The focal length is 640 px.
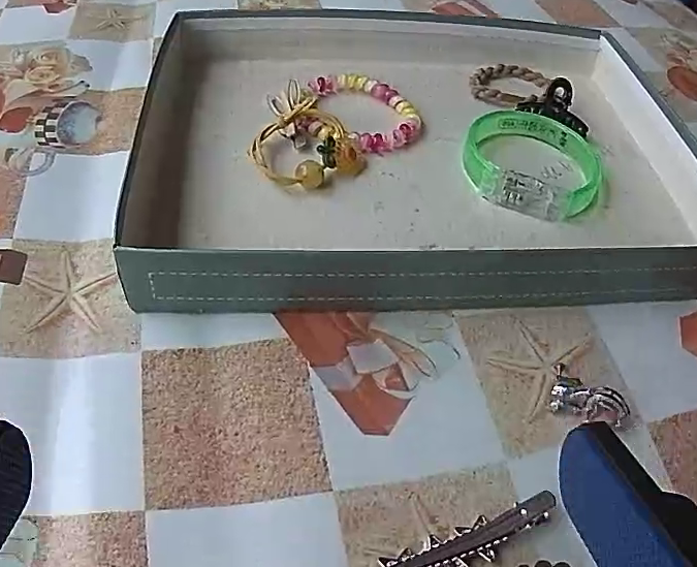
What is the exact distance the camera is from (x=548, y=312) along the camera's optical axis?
26.8 centimetres

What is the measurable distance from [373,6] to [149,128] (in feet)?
0.81

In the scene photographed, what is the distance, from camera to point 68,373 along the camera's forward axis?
226mm

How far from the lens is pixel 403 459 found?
0.715 feet

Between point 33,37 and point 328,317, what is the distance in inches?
12.26

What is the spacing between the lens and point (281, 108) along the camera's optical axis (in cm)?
34.4

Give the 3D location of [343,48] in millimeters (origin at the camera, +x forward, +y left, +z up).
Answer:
(386, 2, 149)

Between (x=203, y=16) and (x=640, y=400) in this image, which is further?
(x=203, y=16)

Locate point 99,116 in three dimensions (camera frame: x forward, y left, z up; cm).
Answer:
(33.6, 14.2, 9.5)

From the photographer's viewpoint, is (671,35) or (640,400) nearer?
(640,400)

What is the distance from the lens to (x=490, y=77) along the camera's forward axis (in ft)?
1.28

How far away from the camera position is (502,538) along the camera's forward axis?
0.19 metres

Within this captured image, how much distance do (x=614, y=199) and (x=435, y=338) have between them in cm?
14.1

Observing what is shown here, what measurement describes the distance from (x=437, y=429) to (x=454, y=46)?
0.876ft

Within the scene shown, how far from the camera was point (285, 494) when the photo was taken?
20.5cm

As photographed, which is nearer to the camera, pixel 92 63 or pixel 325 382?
pixel 325 382

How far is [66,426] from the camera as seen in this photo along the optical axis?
211 mm
